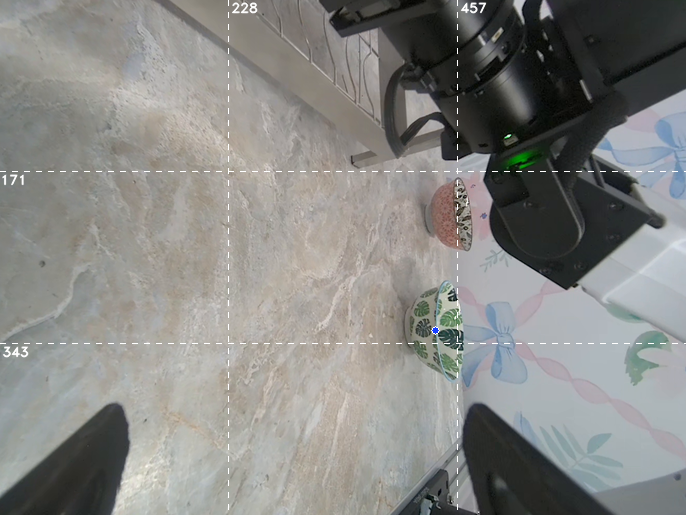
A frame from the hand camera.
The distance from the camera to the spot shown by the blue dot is 0.430 meters.
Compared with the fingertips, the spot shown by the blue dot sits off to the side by 0.172 meters to the right.
